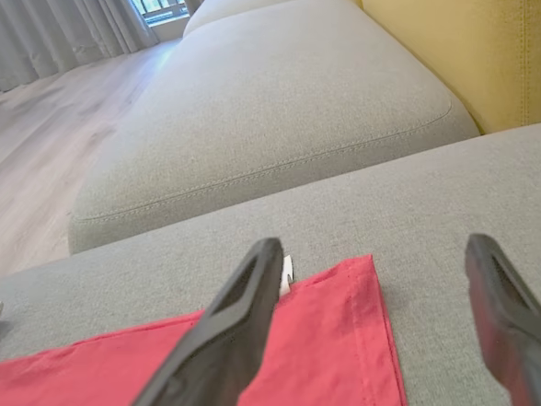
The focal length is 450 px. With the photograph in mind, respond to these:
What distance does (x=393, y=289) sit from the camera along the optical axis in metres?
0.262

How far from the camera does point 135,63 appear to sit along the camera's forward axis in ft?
10.492

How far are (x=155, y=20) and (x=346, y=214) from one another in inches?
142.30

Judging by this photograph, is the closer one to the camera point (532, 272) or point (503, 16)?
point (532, 272)

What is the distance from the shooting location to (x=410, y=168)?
0.399 m

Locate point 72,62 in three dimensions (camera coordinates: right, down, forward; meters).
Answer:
(-1.401, -1.015, 3.640)

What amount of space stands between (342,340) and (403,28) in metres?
0.808

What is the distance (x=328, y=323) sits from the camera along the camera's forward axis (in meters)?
0.245

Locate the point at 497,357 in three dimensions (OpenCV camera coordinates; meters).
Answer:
(0.041, 0.029, 0.077)

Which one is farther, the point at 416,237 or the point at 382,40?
the point at 382,40

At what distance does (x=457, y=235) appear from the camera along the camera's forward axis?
285 mm

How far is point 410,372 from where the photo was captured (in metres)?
0.212

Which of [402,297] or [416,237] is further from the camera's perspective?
[416,237]

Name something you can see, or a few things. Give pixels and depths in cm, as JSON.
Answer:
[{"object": "garment", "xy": [330, 399], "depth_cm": 21.3}]

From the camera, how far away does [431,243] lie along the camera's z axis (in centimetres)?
28.6

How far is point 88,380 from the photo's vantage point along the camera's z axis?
27.7 cm

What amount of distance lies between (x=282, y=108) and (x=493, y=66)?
282 mm

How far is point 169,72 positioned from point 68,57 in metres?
2.971
